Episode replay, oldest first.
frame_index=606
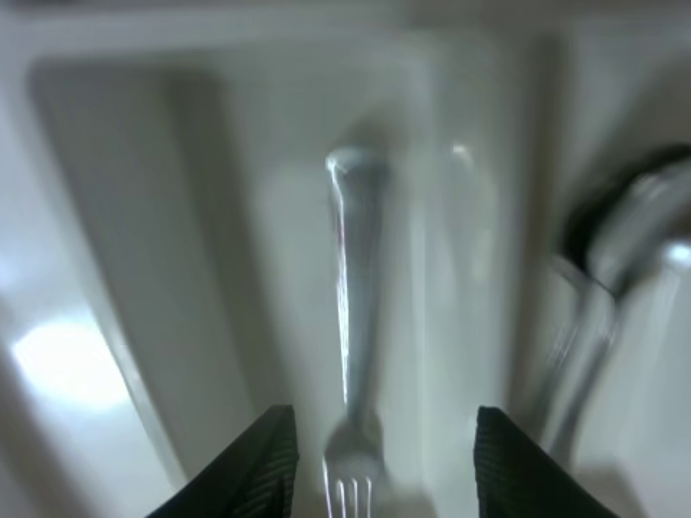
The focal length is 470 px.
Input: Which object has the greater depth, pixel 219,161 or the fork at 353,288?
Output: the fork at 353,288
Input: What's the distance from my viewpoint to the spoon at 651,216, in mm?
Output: 157mm
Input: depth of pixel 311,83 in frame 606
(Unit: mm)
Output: 137mm
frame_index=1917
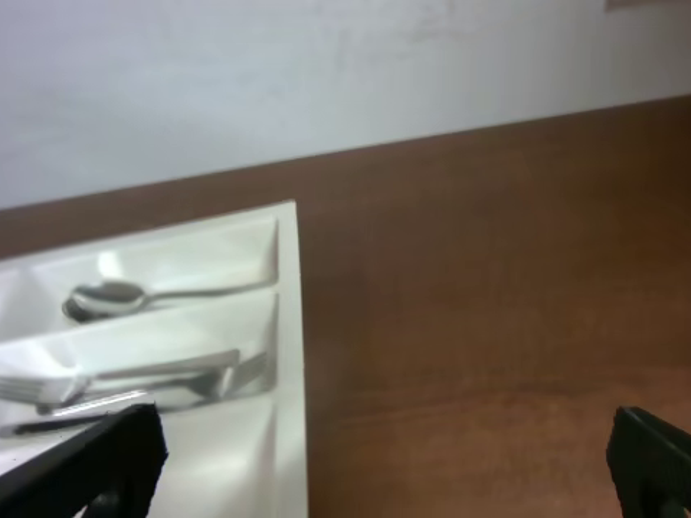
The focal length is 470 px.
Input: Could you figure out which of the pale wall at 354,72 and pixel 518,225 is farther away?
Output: the pale wall at 354,72
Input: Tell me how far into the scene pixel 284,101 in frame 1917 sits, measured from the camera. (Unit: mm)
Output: 601mm
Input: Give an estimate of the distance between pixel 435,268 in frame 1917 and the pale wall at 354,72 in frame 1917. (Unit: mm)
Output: 292mm
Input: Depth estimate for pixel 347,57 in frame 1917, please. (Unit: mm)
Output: 568mm
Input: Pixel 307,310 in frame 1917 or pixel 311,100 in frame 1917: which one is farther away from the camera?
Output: pixel 311,100 in frame 1917
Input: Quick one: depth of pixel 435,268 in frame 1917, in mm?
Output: 434mm
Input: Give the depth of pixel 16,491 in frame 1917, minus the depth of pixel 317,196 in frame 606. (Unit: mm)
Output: -91mm
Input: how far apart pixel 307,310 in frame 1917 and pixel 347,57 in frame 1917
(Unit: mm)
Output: 329mm
